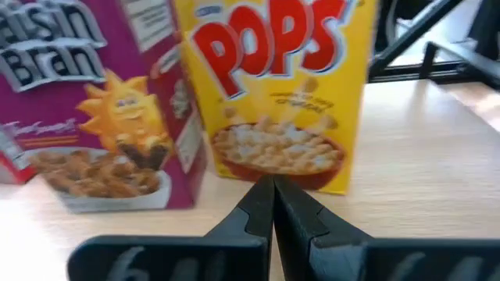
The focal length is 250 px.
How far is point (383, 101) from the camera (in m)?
0.201
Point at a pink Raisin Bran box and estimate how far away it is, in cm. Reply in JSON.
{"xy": [99, 117], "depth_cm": 10.3}
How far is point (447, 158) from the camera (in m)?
0.140
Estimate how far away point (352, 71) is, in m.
0.091
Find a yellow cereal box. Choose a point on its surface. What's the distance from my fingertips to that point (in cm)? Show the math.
Where the fingertips would meet: at (275, 186), depth ≈ 11.0 cm
Yellow cereal box: at (275, 51), depth ≈ 9.6 cm
Ahead = object depth − fingertip depth = 9.6 − 11.0 = -1.4 cm
Right of the fingertips ≈ -0.1 cm
Down from the fingertips ≈ -5.3 cm
Distance = √(ahead² + right² + down²) = √((-1.4)² + (-0.1)² + (-5.3)²) = 5.5 cm
